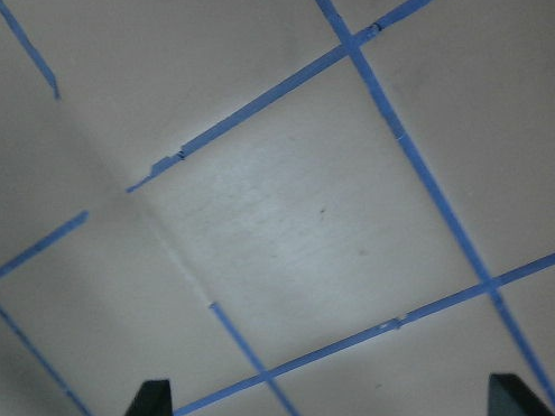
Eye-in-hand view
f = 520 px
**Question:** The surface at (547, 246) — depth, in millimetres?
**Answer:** Around 434 mm.

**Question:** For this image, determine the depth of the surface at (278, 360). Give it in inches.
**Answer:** It's 21.3 in away.

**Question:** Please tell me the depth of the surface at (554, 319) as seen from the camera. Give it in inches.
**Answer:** Looks like 18.0 in.

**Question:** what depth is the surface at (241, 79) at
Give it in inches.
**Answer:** Maybe 17.3 in.

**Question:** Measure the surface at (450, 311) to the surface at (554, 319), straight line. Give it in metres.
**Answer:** They're about 0.089 m apart.

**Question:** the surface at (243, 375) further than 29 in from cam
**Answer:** no

